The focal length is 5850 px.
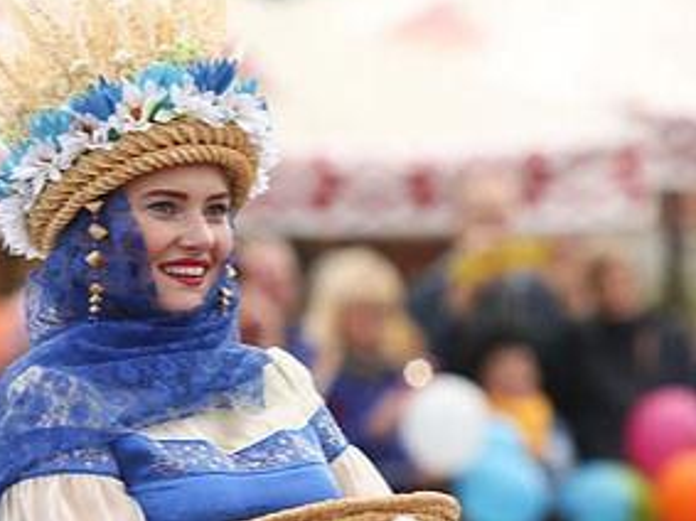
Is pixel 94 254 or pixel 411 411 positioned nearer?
pixel 94 254

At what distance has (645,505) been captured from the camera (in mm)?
20839

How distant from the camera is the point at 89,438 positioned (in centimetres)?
975

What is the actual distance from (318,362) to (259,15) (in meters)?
2.72

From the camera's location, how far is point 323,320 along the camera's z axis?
19.7 m

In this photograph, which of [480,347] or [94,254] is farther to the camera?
[480,347]

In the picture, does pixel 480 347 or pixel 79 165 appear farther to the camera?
pixel 480 347

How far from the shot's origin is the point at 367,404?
19.0 m

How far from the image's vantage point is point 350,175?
67.8ft

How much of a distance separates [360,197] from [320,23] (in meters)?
1.38

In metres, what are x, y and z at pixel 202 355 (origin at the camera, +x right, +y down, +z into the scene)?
(-0.25, 0.16, 10.10)

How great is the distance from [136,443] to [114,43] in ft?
2.88

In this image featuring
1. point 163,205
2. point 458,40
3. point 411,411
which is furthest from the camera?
point 458,40

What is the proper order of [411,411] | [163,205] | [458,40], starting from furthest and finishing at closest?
[458,40], [411,411], [163,205]

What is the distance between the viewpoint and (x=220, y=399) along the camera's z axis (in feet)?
33.2

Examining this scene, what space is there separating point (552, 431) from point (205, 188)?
1058 centimetres

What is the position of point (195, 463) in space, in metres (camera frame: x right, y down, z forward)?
(-0.26, 0.34, 9.82)

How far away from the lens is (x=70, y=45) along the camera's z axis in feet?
34.0

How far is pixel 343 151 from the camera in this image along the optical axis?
20421mm

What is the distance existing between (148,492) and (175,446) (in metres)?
0.13

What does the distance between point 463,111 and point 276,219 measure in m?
0.80

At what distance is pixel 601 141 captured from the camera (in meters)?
21.4

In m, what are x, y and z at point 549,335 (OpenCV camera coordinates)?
(0.72, 0.27, 20.84)
